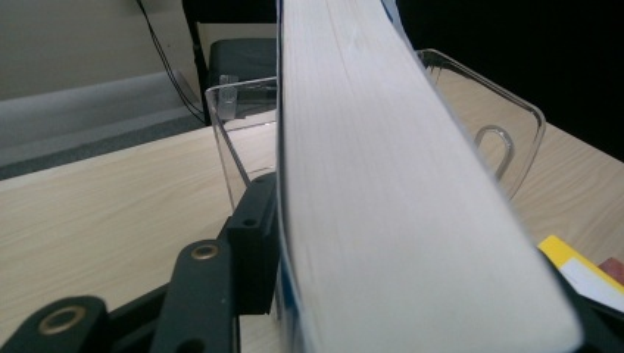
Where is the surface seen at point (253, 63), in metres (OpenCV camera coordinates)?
(-0.214, -0.413, 1.166)

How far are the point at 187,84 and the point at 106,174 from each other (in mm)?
1213

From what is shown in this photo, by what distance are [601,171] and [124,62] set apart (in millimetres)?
1495

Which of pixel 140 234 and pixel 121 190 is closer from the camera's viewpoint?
pixel 140 234

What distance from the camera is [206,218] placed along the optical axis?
1.109ft

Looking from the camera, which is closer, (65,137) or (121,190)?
(121,190)

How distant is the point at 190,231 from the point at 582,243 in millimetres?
418

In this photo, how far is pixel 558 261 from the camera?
0.758ft

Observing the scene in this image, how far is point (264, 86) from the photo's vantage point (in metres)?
0.276

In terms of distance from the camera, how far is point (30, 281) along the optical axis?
27.7 cm

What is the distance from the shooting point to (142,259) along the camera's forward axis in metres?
0.300

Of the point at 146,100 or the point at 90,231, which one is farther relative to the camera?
the point at 146,100

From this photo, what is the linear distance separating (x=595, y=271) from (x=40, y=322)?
30.2 centimetres

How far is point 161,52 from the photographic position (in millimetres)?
1313

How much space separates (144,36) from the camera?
4.107 ft

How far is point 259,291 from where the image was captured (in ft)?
0.247

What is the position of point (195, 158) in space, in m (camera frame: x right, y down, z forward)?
(-0.148, -0.024, 0.404)
